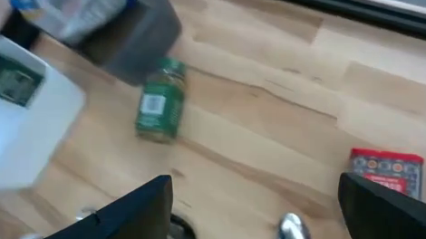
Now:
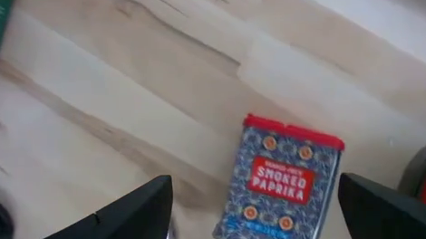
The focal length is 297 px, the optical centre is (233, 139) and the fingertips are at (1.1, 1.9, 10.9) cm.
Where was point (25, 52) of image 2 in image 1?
[193, 128]
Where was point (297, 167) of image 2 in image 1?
[393, 177]
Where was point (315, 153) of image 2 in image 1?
[404, 167]
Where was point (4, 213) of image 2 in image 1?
[193, 232]
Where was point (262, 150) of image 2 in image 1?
[367, 169]
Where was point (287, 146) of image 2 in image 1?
[384, 164]
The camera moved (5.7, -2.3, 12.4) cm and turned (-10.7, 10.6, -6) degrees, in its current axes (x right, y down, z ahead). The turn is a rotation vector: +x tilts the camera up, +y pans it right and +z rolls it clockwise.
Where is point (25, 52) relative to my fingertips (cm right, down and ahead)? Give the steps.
Same point in image 1: (193, 128)
Lens distortion: small
Corrected for the turn = (193, 128) rotated by (10.7, -10.6, 6) degrees = (138, 62)
Disparity in x = 138 - 25 = 113 px
Pixels from centre = 138 - 233 = -95 px
Depth = (focal length * move right - pixels from centre * move ahead) / disparity = (297 * 5.7 - (-95) * 12.4) / 113 = (1692.9 - (-1178)) / 113 = 2870.9 / 113 = 25.4 cm
Right of the camera ~ -18.1 cm
Down from the camera ~ -7.6 cm
From the fingertips = (right, down, depth) - fingertips = (-18.1, -7.6, 25.4) - (1.1, 1.9, 10.9) = (-19.2, -9.5, 14.5) cm
If I closed now, would that point be between the fingertips? no
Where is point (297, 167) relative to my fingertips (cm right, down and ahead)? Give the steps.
Same point in image 1: (393, 177)
Lens distortion: small
Corrected for the turn = (393, 177) rotated by (10.7, -10.6, 6) degrees = (325, 133)
Disparity in y = 133 - 167 = -34 px
Pixels from centre = 133 - 139 = -6 px
Depth = (focal length * move down - pixels from centre * move ahead) / disparity = (297 * (-2.3) - (-6) * 12.4) / (-34) = (-683.1 - (-74.4)) / (-34) = -608.7 / (-34) = 17.9 cm
Right of the camera = (x - centre x) * depth / focal length = (297 - 233) * 17.9 / 297 = 3.9 cm
Down from the camera = (y - centre y) * depth / focal length = (167 - 139) * 17.9 / 297 = 1.7 cm
From the fingertips = (right, down, depth) - fingertips = (3.9, 1.7, 17.9) - (1.1, 1.9, 10.9) = (2.8, -0.2, 7.0) cm
If I closed now, would that point be between the fingertips? no
